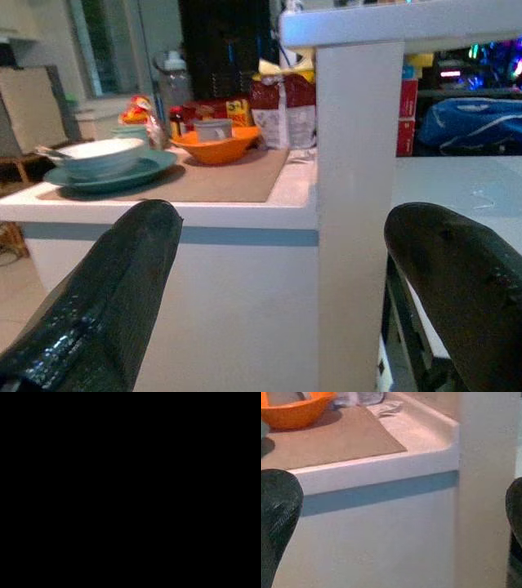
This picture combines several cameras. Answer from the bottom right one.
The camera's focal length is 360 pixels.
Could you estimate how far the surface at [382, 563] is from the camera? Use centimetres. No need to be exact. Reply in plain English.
The camera is 52 cm from the surface at [382, 563].
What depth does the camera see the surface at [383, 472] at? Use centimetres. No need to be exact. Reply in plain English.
I'd estimate 45 cm.
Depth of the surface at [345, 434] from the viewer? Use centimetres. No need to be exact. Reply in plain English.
The surface at [345, 434] sits about 57 cm away.
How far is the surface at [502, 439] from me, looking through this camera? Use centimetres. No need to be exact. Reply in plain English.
Close to 49 cm.
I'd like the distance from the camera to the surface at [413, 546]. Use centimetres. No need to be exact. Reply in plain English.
Estimated at 53 cm.
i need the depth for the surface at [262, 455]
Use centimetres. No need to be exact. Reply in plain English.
Approximately 50 cm.
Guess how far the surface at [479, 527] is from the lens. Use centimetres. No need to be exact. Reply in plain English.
It's 55 cm away.
